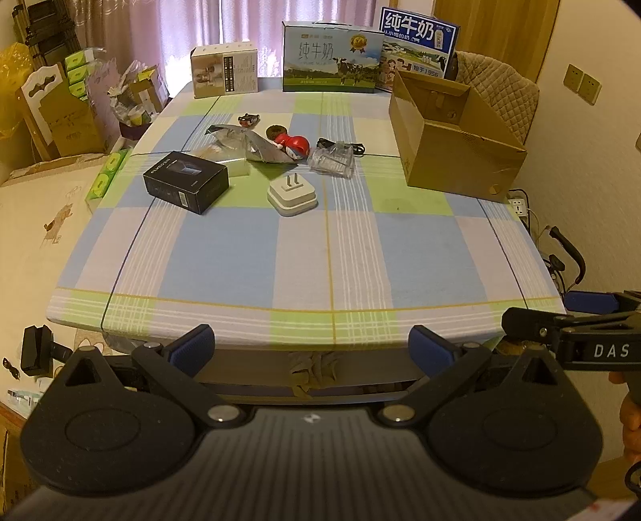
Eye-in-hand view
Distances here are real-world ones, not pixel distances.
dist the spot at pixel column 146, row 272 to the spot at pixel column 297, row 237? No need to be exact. 8 inches
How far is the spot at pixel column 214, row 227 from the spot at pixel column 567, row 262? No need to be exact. 42 inches
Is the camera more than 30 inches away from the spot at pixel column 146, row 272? no
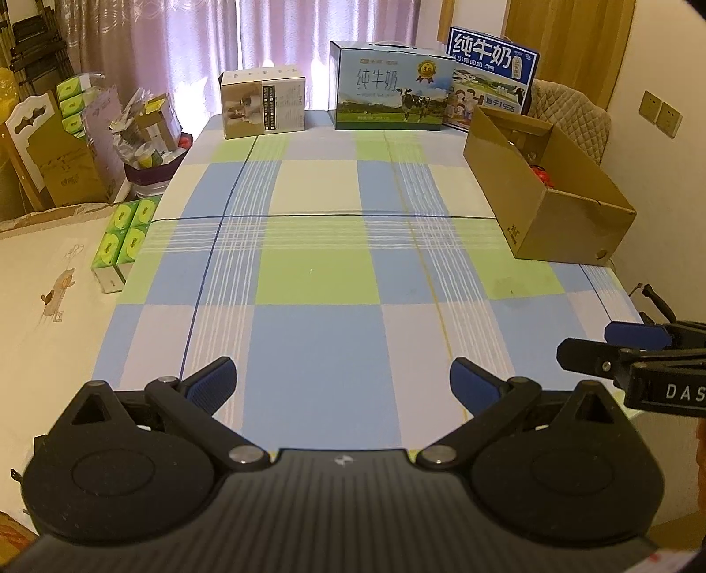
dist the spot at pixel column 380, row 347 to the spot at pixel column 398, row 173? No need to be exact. 15 inches
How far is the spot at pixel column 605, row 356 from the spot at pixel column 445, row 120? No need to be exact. 31 inches
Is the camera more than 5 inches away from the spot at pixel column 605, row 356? yes
